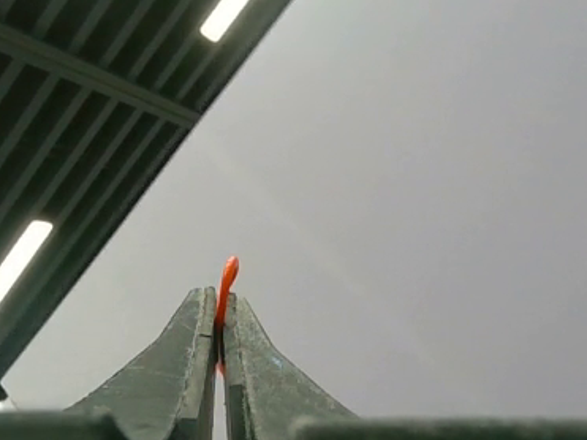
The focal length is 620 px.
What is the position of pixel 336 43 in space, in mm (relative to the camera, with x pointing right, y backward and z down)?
(40, -607, -169)

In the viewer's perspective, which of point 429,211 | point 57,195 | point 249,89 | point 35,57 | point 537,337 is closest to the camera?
point 537,337

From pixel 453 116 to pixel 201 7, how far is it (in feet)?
6.131

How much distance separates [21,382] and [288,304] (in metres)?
0.374

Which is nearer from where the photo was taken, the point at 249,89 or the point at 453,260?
the point at 453,260

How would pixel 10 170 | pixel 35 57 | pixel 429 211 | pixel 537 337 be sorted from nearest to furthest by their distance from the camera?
pixel 537 337
pixel 429 211
pixel 35 57
pixel 10 170

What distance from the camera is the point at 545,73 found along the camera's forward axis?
53.5 centimetres

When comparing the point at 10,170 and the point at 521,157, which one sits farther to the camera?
the point at 10,170

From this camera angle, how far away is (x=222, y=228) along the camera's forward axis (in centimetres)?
63.9

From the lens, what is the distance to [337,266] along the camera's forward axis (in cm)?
58.6

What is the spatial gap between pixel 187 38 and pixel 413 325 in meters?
1.930

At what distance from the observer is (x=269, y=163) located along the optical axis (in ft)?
2.045

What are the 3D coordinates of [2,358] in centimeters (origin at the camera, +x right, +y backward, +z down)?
(-129.6, -262.9, 61.7)

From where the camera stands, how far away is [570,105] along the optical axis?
0.527m

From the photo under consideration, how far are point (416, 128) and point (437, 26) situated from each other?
92 millimetres

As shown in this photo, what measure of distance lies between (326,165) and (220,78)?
2.048 m

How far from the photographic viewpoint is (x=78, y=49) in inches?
74.42

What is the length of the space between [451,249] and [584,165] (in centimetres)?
12.2

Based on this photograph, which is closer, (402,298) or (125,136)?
(402,298)

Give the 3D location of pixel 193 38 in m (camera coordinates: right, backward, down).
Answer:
(-0.371, -2.280, -0.670)

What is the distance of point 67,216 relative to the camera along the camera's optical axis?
7.879 feet

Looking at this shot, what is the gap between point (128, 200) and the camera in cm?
265.3

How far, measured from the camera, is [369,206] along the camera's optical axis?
58.1 centimetres
